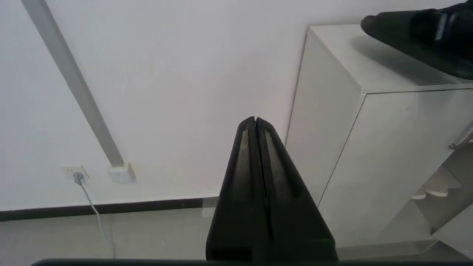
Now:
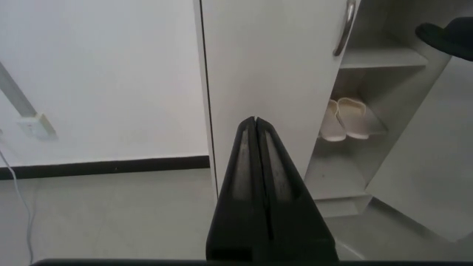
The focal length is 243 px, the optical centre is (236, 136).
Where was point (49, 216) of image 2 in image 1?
[129, 253]
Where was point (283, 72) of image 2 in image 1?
[408, 167]
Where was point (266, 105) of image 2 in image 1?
[381, 188]
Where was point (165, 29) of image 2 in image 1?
[262, 97]
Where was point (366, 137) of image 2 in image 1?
[445, 194]
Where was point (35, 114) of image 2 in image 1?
[122, 164]
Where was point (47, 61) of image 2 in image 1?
[148, 123]
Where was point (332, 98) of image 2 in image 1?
hidden
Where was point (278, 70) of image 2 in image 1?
[405, 166]
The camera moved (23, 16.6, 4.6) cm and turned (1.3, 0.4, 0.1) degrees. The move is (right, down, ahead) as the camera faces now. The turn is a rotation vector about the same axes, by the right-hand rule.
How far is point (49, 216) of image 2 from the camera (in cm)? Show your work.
In image 1: (129, 253)
Lens distortion: small
Without the rotation = (129, 253) rotated by (-1.3, -0.4, -0.1) degrees = (126, 260)
Disparity in x = 126 − 49 = 77 px
Pixels from centre = 126 − 236 = -110 px
Depth = (focal length × move right − pixels from centre × move ahead) / disparity = (243 × 23 − (-110) × 4.6) / 77 = (5589 − (-506)) / 77 = 6095 / 77 = 79.2 cm
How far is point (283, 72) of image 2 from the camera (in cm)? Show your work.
In image 1: (408, 167)
Lens distortion: small
Without the rotation = (408, 167) rotated by (-1.3, -0.4, -0.1) degrees = (406, 172)
Disparity in x = 406 − 283 = 123 px
Pixels from centre = 406 − 236 = 170 px
Depth = (focal length × move right − pixels from centre × move ahead) / disparity = (243 × 23 − 170 × 4.6) / 123 = (5589 − 782) / 123 = 4807 / 123 = 39.1 cm
